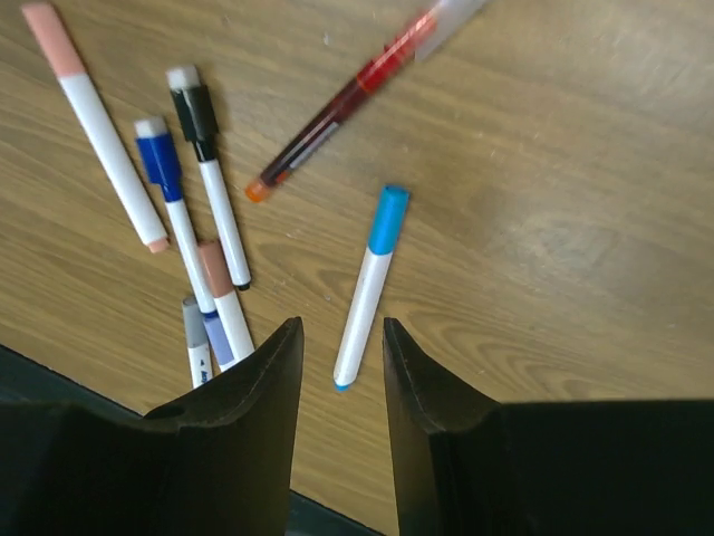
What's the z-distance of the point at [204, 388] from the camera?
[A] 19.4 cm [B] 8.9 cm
[B]
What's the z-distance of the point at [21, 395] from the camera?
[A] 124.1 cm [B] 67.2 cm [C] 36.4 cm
[C]
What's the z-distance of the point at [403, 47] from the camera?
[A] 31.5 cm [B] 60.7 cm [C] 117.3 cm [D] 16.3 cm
[D]
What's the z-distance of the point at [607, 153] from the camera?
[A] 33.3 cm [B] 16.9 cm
[B]
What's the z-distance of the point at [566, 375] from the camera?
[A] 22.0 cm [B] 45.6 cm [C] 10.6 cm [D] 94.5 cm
[A]
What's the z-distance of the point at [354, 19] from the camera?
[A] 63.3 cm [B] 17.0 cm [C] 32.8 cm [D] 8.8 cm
[B]
